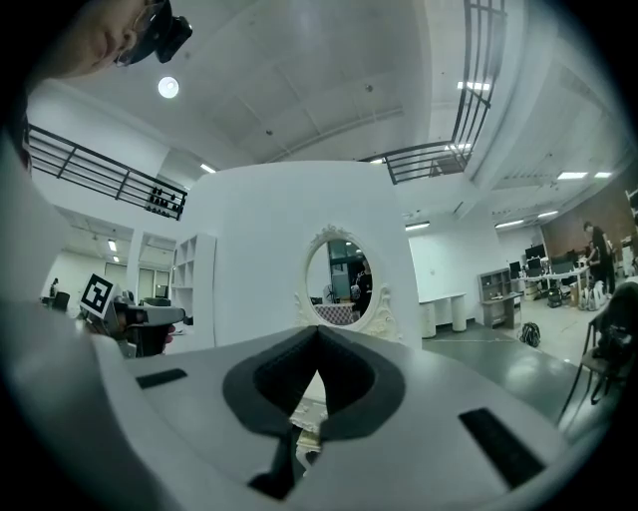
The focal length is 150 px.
From the camera, the spot at pixel (249,207) is more distant than the spot at pixel (322,276) by 1.4 feet.
The distance from the camera to the spot at pixel (343,343) is 0.3 feet.
The spot at pixel (239,263) appears at a camera distance of 4.4 feet.
The distance separating the spot at pixel (357,164) and the spot at pixel (213,247) is roughly 5.8 feet.
